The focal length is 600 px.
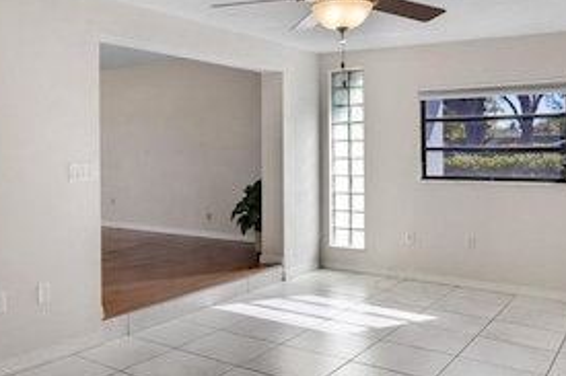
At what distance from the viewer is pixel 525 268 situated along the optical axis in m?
6.24

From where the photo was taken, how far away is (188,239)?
8248 millimetres

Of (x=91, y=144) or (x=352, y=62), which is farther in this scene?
(x=352, y=62)

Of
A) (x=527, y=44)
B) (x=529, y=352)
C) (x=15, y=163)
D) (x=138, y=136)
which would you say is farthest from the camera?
(x=138, y=136)

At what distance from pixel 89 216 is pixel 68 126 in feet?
2.17

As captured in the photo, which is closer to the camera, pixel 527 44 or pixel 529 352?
pixel 529 352

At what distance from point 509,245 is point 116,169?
5685 mm

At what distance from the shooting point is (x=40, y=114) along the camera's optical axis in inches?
148

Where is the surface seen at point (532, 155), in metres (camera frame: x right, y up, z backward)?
(2.33, 0.33, -6.16)

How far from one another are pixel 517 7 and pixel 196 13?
2.48 m

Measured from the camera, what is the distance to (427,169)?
261 inches

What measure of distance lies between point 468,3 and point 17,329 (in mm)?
3961

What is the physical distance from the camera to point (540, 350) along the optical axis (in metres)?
4.61

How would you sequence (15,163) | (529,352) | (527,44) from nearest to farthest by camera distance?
(15,163)
(529,352)
(527,44)

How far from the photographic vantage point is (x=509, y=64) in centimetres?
614

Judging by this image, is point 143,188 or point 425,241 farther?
point 143,188

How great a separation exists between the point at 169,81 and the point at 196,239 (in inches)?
91.4

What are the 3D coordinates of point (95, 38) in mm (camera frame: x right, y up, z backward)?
(-1349, 1078, -4124)

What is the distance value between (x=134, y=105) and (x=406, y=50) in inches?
169

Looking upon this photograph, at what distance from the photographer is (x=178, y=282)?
5.66 metres

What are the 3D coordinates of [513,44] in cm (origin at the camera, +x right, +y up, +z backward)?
(217, 140, -612)

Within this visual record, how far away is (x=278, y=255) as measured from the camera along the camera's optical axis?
21.7 feet

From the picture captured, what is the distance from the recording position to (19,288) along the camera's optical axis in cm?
370
